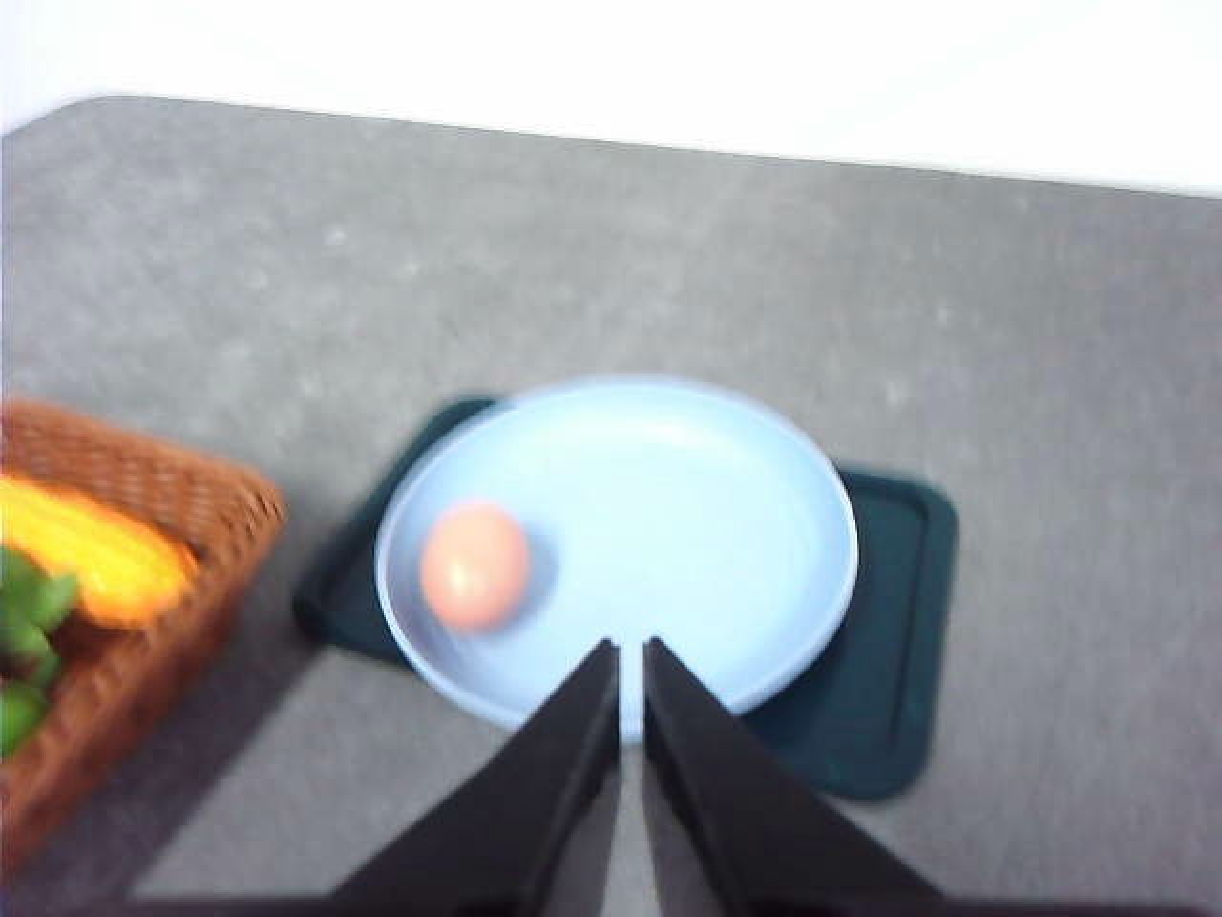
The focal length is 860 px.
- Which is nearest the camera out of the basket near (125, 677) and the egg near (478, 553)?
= basket
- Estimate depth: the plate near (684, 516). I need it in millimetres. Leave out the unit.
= 394
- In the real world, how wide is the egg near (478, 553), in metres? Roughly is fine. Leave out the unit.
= 0.04
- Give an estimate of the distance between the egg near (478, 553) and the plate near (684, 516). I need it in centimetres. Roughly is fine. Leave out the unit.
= 10
